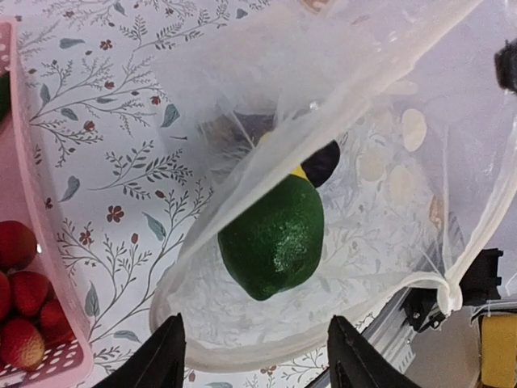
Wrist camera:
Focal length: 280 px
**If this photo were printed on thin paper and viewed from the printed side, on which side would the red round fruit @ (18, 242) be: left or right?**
left

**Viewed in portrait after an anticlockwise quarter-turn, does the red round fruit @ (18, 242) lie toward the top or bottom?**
bottom

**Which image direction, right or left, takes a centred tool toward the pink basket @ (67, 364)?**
left

